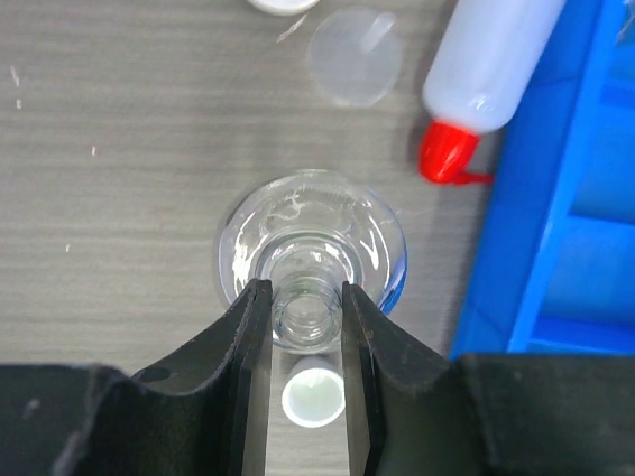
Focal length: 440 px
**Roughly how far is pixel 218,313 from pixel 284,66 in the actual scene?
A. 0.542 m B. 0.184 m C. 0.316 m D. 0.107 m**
B

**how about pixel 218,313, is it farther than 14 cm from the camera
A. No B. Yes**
B

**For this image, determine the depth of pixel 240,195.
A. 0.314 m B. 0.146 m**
A

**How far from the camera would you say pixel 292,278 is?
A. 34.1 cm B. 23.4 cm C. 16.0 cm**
C

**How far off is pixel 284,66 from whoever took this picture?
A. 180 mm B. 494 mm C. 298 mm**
C

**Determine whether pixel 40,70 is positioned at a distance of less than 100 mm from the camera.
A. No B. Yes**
A

